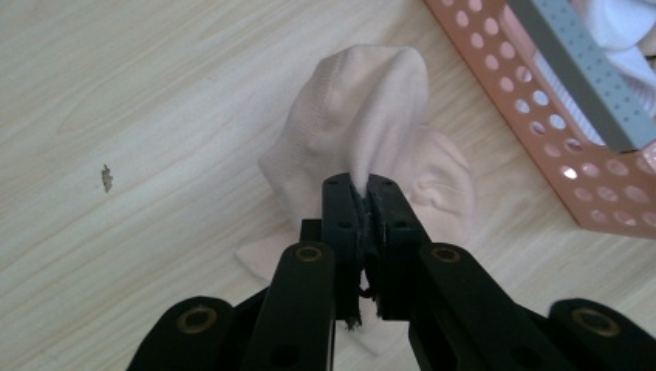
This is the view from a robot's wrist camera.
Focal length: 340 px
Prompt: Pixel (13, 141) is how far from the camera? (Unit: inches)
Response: It's about 7.8in away.

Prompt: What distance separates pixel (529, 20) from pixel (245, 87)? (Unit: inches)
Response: Just about 5.9in.

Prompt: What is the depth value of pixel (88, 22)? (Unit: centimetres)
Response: Somewhere near 20.4cm.

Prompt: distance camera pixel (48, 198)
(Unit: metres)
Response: 0.196m, roughly.

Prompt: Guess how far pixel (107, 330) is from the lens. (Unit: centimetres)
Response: Pixel (107, 330) sits about 19.3cm away.

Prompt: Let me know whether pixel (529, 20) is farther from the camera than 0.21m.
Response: No.

